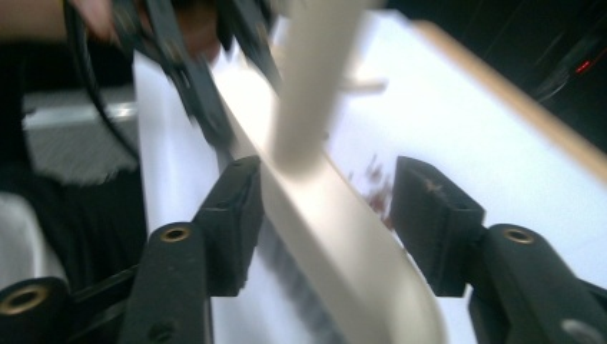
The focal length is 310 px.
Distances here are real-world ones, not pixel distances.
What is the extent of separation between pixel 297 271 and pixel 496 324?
185 mm

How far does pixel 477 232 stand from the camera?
0.07 metres

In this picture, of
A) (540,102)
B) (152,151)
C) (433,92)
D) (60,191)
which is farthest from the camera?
(540,102)

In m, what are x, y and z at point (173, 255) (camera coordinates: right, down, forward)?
(-0.025, 0.016, 0.060)

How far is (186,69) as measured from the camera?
0.14 meters

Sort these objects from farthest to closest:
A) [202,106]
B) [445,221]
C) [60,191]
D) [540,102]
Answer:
[540,102] > [60,191] > [202,106] > [445,221]

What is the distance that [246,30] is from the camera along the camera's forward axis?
16.4 centimetres

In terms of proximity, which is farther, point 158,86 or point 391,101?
point 391,101

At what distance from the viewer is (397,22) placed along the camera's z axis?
604 mm

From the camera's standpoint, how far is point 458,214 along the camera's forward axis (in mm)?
74

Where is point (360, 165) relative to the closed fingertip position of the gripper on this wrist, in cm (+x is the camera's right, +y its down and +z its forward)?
(5.1, -1.3, 21.5)

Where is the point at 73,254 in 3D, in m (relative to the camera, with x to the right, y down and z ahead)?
(-0.195, 0.070, 0.263)

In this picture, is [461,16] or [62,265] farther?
[461,16]

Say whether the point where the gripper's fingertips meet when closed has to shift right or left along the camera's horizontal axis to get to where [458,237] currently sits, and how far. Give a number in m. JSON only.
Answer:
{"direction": "right", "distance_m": 0.029}

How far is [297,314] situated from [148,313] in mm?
188

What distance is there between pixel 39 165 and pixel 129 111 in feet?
1.15

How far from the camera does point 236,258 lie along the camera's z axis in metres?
0.07

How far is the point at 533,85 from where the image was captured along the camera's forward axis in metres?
1.62

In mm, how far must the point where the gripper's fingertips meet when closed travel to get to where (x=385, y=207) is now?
198

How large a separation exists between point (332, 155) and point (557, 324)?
0.29 m

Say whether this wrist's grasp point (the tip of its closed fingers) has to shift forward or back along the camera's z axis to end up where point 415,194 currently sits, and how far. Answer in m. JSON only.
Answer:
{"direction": "back", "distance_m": 0.021}

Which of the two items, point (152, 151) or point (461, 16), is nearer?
point (152, 151)

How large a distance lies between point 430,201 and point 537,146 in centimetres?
42.4

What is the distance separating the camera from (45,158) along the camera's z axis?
1064 millimetres

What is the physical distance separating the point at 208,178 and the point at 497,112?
411 millimetres

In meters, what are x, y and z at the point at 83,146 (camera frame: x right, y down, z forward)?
(-0.795, -0.090, 1.120)

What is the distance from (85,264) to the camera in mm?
264
